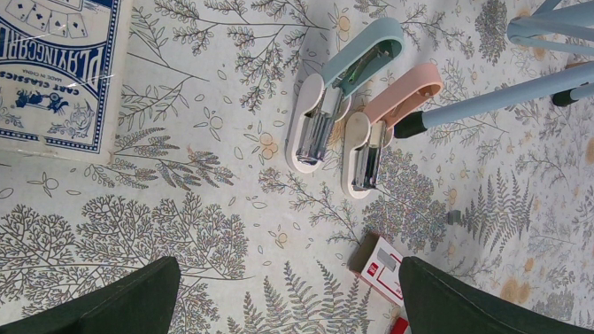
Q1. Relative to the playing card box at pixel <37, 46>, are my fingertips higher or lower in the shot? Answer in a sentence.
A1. The fingertips are lower in the shot.

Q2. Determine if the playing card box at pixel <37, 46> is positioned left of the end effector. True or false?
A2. true

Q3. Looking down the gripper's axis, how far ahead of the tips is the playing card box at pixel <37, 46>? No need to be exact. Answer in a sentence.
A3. Along the gripper's pointing direction, the playing card box at pixel <37, 46> lies ahead of the fingertips by 8 cm.

